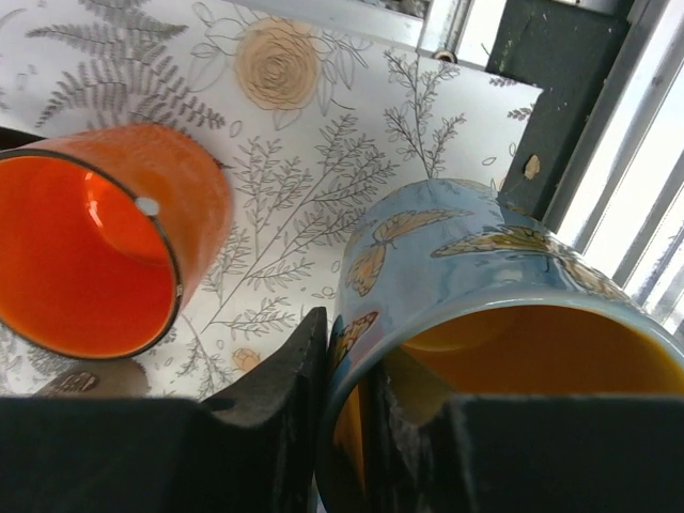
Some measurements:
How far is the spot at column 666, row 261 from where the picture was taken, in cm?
24.3 centimeters
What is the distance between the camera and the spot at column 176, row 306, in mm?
177 millimeters
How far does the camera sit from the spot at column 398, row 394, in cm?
7.8 centimeters
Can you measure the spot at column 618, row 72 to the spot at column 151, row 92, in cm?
22.6 centimeters
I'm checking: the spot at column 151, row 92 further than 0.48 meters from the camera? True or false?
false
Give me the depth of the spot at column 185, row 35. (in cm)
21.7 centimeters
